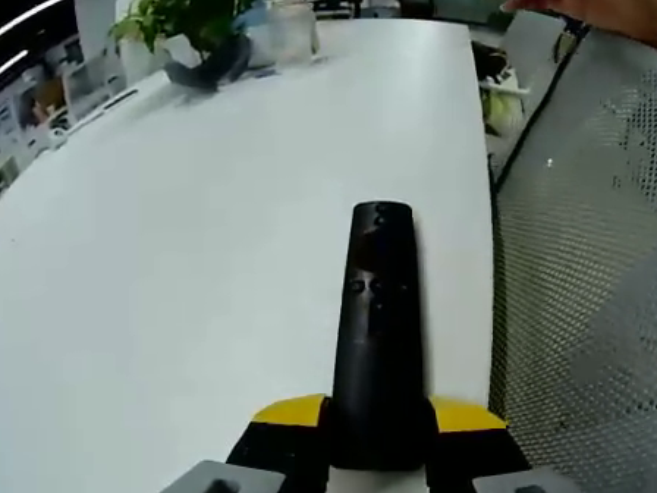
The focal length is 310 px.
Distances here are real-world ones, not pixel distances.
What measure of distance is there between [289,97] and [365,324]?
0.35 m

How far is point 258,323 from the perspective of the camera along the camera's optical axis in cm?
16.4

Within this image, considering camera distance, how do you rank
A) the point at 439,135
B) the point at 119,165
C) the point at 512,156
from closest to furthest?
the point at 512,156 → the point at 439,135 → the point at 119,165

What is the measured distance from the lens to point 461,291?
15.6 cm

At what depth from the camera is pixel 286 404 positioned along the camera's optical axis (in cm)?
11.0

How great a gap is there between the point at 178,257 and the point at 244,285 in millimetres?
66

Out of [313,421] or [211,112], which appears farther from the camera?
[211,112]

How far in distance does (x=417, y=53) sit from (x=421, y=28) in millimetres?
465

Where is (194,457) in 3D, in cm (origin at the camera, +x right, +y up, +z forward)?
(-7.0, -10.0, 11.5)

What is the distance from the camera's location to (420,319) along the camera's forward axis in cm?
14.6

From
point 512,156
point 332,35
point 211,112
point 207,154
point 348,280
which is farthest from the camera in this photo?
point 332,35

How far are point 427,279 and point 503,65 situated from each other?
47.88 inches

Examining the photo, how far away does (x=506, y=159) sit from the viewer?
216 mm

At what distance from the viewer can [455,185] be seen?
21.8cm

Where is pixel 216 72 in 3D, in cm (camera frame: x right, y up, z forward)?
(-22.9, 32.6, 50.4)

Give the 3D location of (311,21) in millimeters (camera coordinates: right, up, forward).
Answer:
(-52, 433, 488)

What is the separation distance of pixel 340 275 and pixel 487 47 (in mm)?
1330

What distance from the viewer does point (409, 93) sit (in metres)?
0.36

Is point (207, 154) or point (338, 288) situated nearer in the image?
point (338, 288)

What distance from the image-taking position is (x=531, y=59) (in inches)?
31.55

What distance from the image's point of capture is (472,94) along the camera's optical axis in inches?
13.94

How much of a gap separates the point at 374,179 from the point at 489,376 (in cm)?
16.6

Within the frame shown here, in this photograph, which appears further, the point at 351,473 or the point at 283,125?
the point at 283,125
